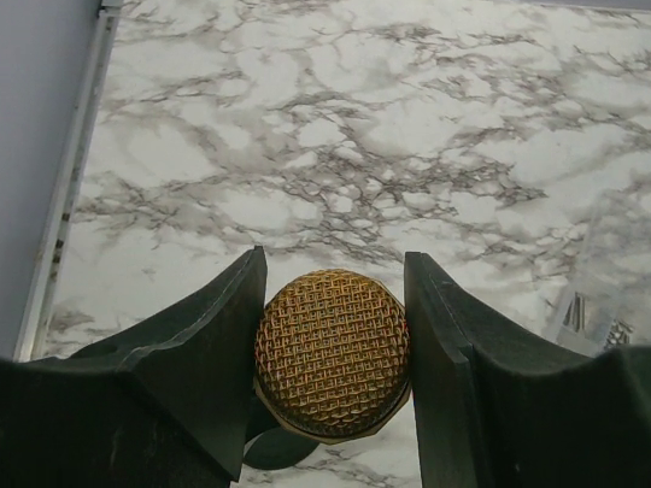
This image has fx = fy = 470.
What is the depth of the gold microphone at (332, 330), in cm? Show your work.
Real span ≈ 4.4 cm
Opposite edges: (332, 270), (332, 442)
Apparent span = 442 - 270 = 172 px
Distance from the camera = focal length × real span / apparent span = 470 × 4.4 / 172 = 12.0 cm
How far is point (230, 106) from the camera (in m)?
0.582
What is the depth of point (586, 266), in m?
0.556
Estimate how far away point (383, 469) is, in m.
0.445
